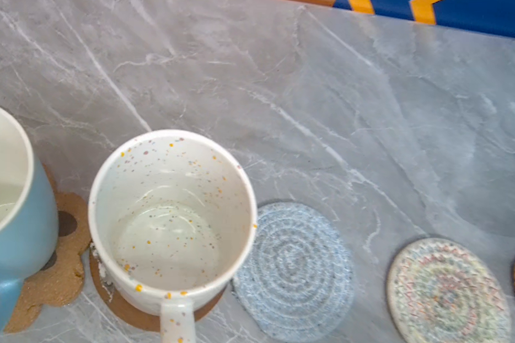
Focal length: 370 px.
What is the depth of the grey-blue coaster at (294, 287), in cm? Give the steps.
Real size: about 10.7 cm
Edge pixels: (275, 338), (321, 214)
Size in pixels = sqrt((321 - 275)^2 + (338 - 214)^2) = 132 px
Depth = focal length * real size / size in pixels = 370 * 10.7 / 132 = 30.0 cm
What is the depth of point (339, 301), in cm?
29.6
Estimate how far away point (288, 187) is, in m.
0.334
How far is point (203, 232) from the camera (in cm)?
28.5
